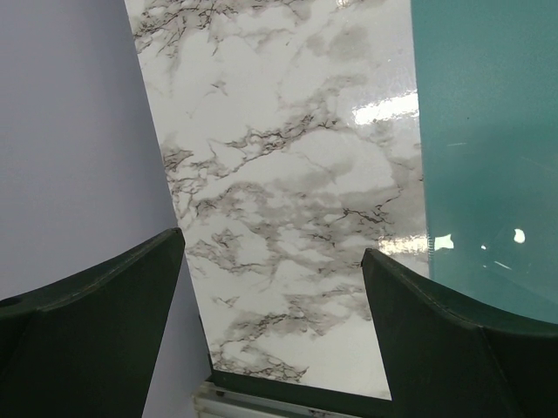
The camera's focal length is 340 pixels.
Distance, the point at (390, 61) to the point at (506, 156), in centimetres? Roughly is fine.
approx 9 centimetres
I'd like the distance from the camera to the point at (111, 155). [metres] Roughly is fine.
Roughly 0.32 metres.
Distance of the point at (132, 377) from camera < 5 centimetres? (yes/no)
No.
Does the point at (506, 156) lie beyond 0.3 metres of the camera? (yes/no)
No.
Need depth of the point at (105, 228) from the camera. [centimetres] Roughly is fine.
About 31 centimetres.
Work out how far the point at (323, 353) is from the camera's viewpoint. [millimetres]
It's 294 millimetres away.
